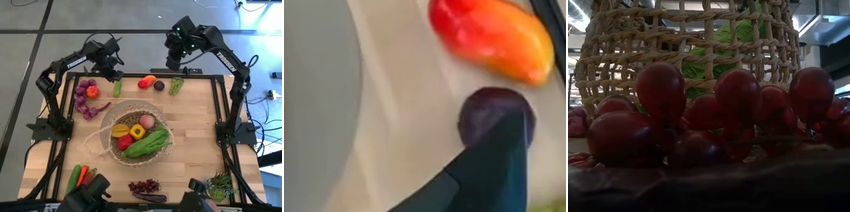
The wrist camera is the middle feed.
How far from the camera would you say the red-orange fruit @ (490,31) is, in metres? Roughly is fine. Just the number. 0.37
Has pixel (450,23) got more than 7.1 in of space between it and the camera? Yes
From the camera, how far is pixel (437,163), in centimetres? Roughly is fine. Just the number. 41
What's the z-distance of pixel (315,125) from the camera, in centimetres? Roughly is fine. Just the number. 42
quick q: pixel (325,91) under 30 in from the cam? Yes
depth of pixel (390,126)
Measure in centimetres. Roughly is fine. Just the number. 42
